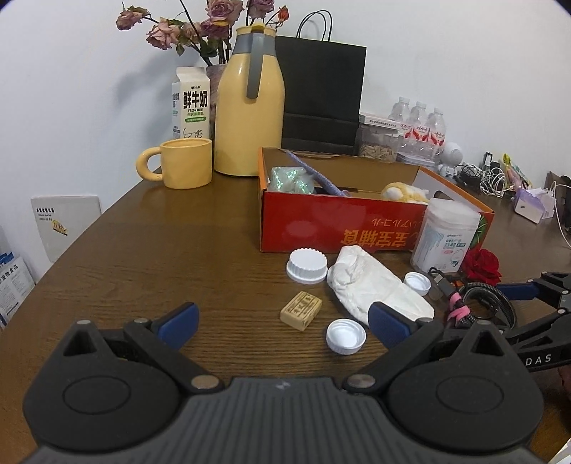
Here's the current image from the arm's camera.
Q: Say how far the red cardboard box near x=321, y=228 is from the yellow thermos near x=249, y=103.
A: 0.303 meters
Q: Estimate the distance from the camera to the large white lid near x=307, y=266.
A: 0.247 meters
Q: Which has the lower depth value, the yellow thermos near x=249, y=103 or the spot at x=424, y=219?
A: The spot at x=424, y=219
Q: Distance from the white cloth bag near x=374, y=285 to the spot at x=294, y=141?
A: 0.483 meters
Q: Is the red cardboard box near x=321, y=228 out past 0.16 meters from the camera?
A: Yes
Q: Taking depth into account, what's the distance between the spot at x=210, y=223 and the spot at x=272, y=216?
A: 0.113 meters
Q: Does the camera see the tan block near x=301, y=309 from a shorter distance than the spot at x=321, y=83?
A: Yes
